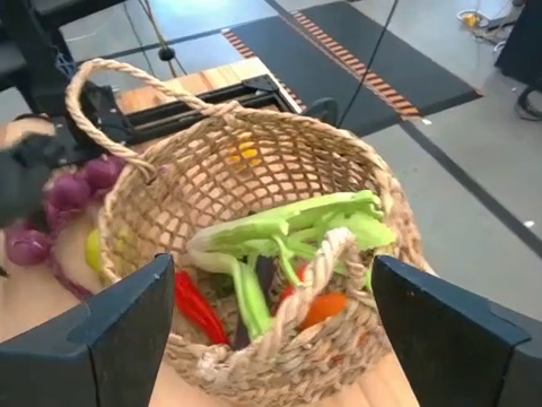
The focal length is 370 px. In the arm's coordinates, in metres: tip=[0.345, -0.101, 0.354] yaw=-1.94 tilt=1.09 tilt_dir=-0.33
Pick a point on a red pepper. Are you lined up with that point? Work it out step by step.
Red pepper: at (193, 304)
Spot straight below the gripper: (277, 340)
Gap right in the image ~ -0.094 m
Gap up in the image ~ 0.152 m
Image right, in the arm's axes = (cos(yaw), sin(yaw)) = (cos(-1.94), sin(-1.94)) = (-0.361, -0.933)
Image up, in the arm's axes = (-sin(yaw), cos(yaw)) = (0.933, -0.361)
Move = gap right * image right + gap up * image up = -0.094 * (-0.361, -0.933) + 0.152 * (0.933, -0.361) = (0.176, 0.033) m
Target = tip + move = (0.345, -0.101) + (0.176, 0.033) = (0.521, -0.068) m
Length of the move = sqrt(0.176**2 + 0.033**2) = 0.179 m
Lined up (within 0.02 m)? 0.179 >= 0.02, so no
